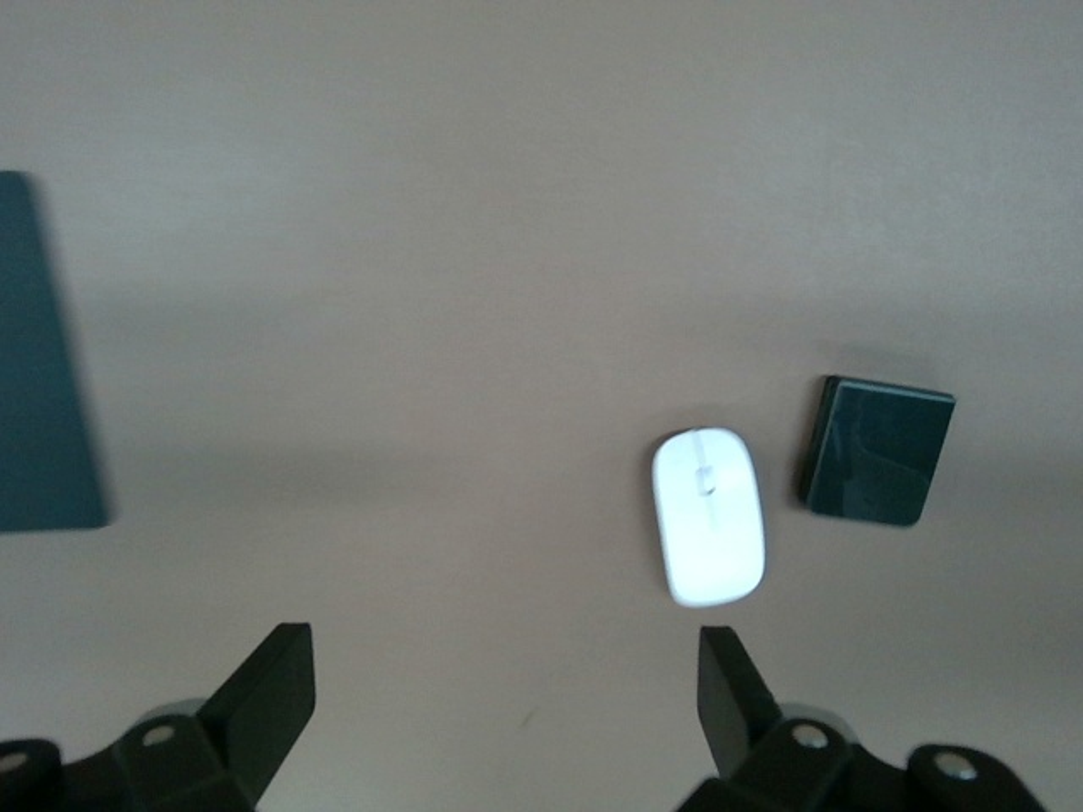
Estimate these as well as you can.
Q: Teleop here, how wide is the phone so I can set the jaws?
A: 7.8 centimetres
Q: What's the physical length of the mouse?
A: 10.9 centimetres
Q: Do you know how wide the mouse is?
A: 6.1 centimetres
Q: I'm wondering how far the mouse at (708, 516) is from the phone at (875, 449).
A: 10.6 centimetres
Q: So how far away from us is the mouse in this picture?
A: 37.7 centimetres
Q: Give the depth of the phone relative to the camera.
A: 38.1 centimetres
